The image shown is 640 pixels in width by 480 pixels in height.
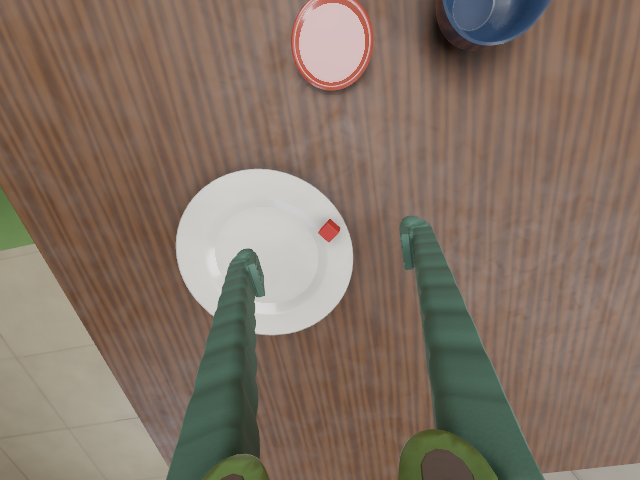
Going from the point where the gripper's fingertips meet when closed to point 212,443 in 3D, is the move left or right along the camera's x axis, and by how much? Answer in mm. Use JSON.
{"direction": "left", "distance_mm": 39}

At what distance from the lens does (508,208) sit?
1.067 feet

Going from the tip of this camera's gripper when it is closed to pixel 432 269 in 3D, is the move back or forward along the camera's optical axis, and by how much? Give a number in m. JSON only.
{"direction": "back", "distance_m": 0.106}

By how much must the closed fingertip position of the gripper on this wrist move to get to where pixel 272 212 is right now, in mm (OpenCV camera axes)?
(-77, -51, 95)

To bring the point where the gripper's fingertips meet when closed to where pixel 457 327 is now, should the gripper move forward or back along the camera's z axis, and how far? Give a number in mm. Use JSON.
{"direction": "back", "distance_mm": 150}

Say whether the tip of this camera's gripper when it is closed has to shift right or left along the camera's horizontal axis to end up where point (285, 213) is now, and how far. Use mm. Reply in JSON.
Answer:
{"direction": "left", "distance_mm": 59}

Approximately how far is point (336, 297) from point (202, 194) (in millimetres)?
242

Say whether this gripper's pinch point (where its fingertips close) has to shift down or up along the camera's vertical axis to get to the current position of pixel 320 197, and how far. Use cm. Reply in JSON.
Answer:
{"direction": "up", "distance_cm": 6.9}

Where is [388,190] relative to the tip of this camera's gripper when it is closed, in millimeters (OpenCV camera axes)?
(87, -81, 88)

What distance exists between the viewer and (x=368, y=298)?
37.1 centimetres

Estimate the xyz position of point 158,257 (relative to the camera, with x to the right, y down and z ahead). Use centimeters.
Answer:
(-25.3, 2.7, 35.7)

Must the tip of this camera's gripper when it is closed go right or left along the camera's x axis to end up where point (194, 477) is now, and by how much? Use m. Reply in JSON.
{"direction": "left", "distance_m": 0.040}

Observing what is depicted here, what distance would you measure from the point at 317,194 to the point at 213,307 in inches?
9.53

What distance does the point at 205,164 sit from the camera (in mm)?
315

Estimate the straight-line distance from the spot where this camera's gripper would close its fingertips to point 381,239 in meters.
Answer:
0.137

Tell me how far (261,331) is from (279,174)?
0.820 feet

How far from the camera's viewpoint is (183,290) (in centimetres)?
37.3

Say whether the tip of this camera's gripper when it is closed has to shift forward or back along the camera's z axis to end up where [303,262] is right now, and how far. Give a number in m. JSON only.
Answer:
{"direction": "forward", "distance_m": 0.116}

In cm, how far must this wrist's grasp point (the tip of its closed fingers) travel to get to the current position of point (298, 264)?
12.8

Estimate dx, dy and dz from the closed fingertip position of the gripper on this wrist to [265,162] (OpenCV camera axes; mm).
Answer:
(-84, -118, 80)
